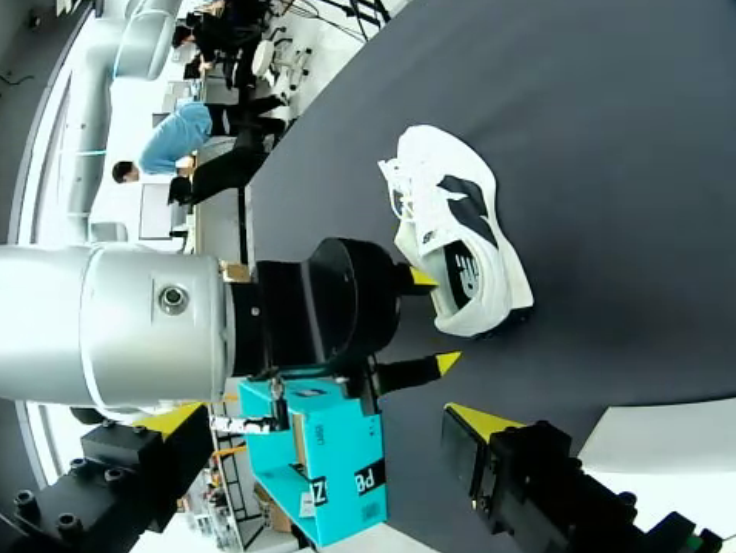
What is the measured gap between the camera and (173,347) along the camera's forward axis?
13.5cm

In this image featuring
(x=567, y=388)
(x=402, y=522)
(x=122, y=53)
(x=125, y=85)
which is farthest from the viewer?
(x=125, y=85)

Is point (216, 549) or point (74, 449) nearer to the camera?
point (74, 449)

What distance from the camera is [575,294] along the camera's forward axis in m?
0.301

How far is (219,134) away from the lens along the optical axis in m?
2.138

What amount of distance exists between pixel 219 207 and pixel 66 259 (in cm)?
360.9

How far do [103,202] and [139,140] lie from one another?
843 millimetres

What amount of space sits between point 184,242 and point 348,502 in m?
2.914

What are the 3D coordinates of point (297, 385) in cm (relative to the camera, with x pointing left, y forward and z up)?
(15.2, 68.3, -24.4)

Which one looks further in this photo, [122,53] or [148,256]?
[122,53]

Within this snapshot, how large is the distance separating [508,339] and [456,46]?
41.9 cm

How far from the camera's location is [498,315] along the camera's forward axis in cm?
31.8

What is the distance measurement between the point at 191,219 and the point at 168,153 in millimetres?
712

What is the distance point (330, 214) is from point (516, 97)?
0.450m

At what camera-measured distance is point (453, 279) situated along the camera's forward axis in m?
0.384

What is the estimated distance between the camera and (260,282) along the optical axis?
0.187m

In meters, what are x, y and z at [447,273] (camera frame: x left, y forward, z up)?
(-0.097, 0.388, 0.004)

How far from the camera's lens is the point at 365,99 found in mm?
563

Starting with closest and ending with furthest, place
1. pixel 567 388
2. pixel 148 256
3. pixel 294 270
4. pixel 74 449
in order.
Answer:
pixel 148 256 < pixel 294 270 < pixel 567 388 < pixel 74 449

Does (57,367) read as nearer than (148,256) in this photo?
Yes

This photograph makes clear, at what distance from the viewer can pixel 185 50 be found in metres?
3.102

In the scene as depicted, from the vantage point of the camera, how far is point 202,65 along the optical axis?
2.457 meters

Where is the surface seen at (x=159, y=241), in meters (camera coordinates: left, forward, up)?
(2.042, 2.727, 0.370)
